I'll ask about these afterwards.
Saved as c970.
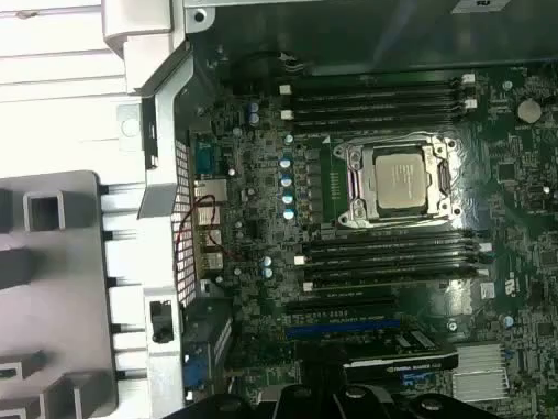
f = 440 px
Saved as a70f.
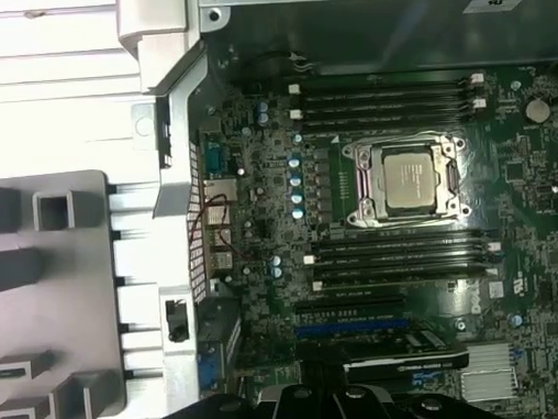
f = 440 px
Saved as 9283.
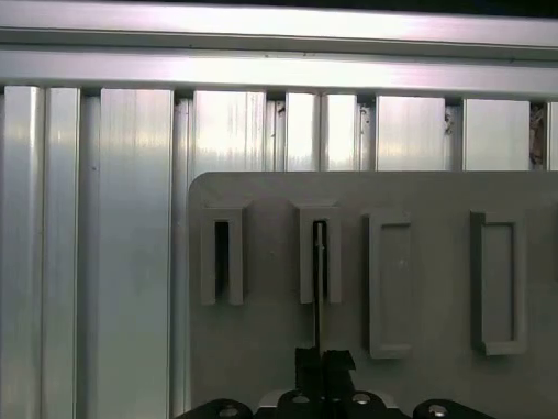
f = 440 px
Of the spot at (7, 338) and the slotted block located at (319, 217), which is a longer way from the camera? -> The spot at (7, 338)
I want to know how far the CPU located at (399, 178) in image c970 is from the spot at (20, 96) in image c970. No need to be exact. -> ~332 millimetres
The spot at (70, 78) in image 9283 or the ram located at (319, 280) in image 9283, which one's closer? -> The ram located at (319, 280) in image 9283
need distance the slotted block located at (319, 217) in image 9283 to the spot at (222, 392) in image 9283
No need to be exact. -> ~87 millimetres
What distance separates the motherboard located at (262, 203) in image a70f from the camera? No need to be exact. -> ~357 millimetres
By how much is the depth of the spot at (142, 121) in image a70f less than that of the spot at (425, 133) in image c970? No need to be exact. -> 127 millimetres
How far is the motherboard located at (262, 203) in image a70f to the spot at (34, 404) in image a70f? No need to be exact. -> ~241 millimetres
